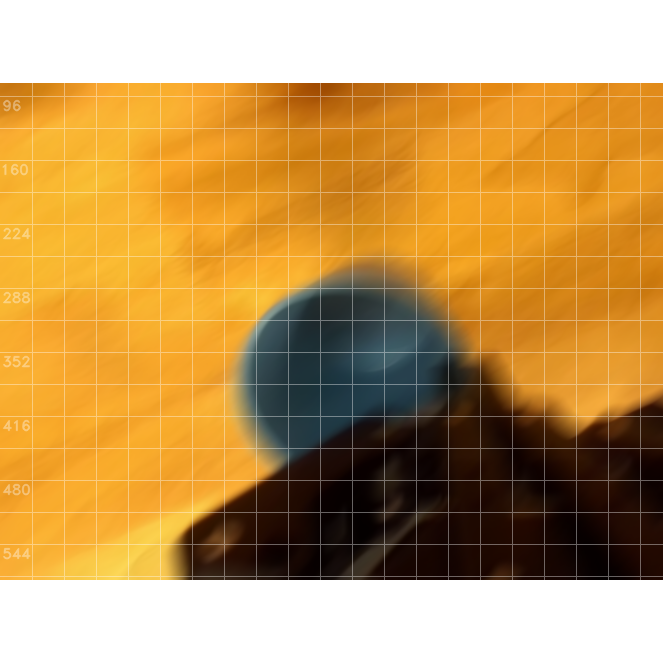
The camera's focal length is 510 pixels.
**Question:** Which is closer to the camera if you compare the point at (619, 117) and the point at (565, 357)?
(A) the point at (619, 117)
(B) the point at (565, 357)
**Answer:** (A)

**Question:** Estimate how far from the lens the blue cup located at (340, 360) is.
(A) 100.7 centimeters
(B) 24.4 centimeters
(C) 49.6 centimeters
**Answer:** (B)

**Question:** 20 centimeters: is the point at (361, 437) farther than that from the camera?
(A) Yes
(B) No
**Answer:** (B)

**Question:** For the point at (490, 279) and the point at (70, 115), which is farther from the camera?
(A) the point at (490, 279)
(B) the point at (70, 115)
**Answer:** (A)

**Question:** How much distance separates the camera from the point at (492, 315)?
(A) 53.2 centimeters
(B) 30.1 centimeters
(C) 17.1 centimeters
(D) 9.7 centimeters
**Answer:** (B)

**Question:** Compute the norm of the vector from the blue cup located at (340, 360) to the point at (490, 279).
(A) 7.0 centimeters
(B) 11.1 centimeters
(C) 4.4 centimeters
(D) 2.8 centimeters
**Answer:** (B)

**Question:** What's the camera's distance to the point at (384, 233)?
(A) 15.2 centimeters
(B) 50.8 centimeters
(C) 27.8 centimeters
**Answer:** (C)

